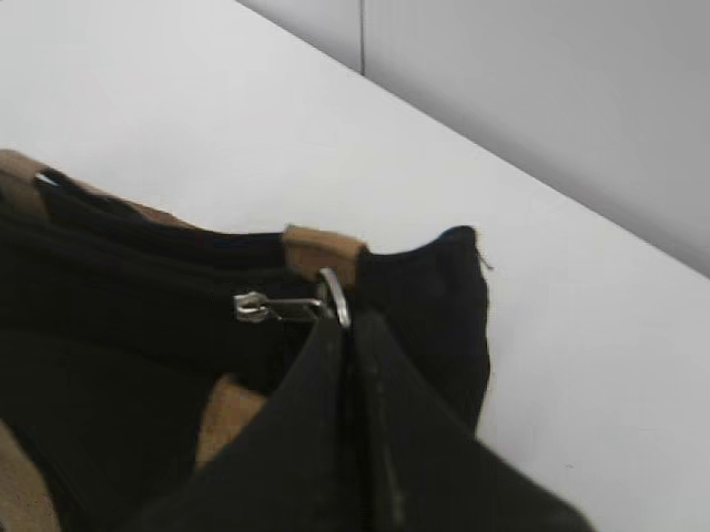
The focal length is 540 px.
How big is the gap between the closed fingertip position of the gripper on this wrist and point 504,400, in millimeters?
246

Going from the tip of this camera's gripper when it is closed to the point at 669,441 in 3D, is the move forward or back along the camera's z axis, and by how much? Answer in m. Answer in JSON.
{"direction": "forward", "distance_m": 0.199}

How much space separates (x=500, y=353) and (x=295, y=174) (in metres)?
0.220

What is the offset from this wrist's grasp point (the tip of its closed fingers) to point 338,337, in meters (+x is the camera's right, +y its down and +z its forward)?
(-0.002, -0.008, -0.017)

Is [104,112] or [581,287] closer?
[581,287]

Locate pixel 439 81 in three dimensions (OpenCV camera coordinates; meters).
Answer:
(0.074, -0.147, 0.489)

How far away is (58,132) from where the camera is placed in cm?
48.5

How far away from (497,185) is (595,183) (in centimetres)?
7.8

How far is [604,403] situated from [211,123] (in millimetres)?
383

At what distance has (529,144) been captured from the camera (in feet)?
1.506

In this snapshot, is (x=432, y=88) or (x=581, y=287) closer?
(x=581, y=287)

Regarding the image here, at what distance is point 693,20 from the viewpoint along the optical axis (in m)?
0.314

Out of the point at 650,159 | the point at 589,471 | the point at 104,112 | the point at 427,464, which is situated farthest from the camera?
the point at 104,112

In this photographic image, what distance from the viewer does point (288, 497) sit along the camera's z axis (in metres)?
0.060

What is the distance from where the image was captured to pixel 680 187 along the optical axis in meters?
0.387

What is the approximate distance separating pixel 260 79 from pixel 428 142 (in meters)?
0.178

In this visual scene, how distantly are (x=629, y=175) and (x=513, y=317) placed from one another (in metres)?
0.146

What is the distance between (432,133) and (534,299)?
0.175 meters

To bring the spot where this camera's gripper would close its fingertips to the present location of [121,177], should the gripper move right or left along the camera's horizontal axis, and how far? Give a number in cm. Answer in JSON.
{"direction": "left", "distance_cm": 19.5}

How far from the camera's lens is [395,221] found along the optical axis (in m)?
0.424

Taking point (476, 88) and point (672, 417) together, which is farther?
point (476, 88)

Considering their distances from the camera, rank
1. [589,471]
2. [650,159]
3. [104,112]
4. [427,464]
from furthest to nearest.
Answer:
[104,112]
[650,159]
[589,471]
[427,464]

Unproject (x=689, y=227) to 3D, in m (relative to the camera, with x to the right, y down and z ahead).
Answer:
(0.244, -0.013, 0.403)

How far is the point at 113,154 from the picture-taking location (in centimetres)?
47.0

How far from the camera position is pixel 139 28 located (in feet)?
1.847

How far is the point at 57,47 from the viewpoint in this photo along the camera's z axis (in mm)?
550

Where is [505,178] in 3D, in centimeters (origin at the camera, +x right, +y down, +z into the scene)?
(11.9, -5.4, 43.8)
